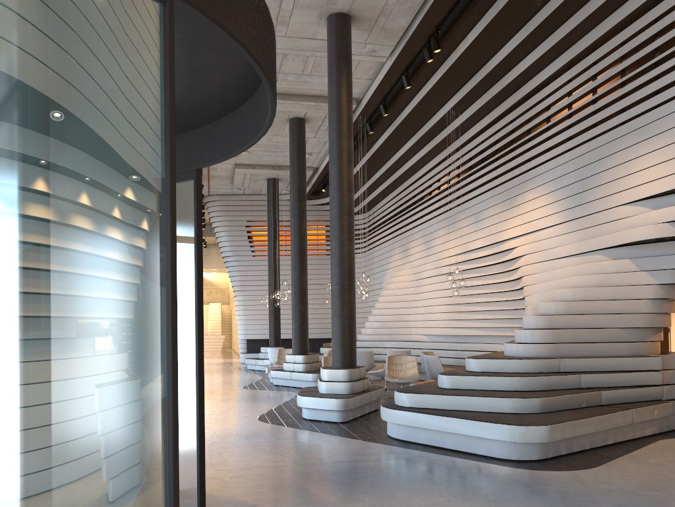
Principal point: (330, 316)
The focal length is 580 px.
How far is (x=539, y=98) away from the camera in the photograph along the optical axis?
968 centimetres

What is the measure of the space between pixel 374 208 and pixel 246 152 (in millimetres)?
5579

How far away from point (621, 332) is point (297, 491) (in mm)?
4907

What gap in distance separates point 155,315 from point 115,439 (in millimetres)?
391

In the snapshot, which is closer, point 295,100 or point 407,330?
point 295,100

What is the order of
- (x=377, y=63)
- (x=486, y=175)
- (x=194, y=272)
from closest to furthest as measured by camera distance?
(x=194, y=272), (x=377, y=63), (x=486, y=175)

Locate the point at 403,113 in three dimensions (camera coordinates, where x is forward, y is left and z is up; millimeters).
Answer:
(12504, -1556, 4367)

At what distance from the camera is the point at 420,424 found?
21.0ft

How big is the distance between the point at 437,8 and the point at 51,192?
27.5ft

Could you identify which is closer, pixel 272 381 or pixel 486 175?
pixel 486 175

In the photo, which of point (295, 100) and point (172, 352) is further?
point (295, 100)

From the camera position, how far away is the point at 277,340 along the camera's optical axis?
59.6 feet

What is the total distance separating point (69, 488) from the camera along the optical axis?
5.28 ft

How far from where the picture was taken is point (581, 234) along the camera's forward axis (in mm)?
8538

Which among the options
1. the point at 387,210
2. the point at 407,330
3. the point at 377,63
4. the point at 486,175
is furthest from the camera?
the point at 387,210

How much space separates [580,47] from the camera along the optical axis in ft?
27.4

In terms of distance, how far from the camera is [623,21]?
24.7 feet

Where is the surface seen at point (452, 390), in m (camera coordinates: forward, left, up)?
(6.93, -1.45, -0.88)

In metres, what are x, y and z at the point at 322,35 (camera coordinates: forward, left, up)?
(9.36, 0.13, 4.51)

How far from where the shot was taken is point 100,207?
1692mm

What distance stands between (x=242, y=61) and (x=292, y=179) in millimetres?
10138

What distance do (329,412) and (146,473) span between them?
21.0 feet

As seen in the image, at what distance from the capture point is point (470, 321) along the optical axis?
1298cm
